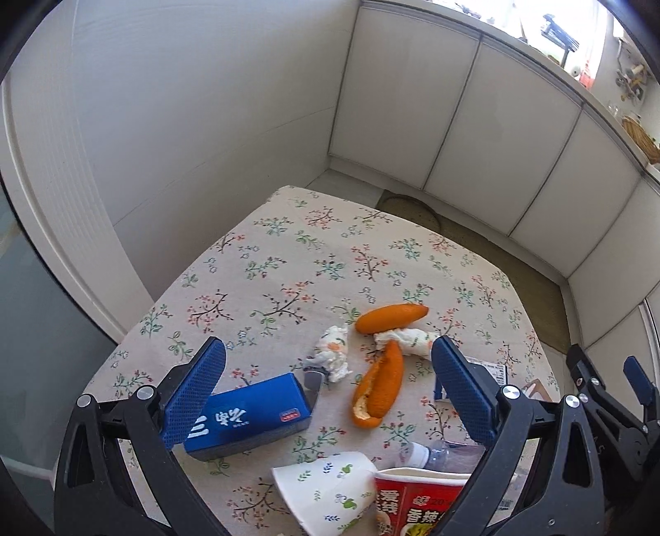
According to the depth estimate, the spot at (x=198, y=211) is 45.3cm from the camera.
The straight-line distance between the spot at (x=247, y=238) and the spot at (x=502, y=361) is 40.3cm.
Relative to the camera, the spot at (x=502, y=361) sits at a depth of 28.1cm.
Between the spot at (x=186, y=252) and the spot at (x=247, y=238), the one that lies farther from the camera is the spot at (x=186, y=252).
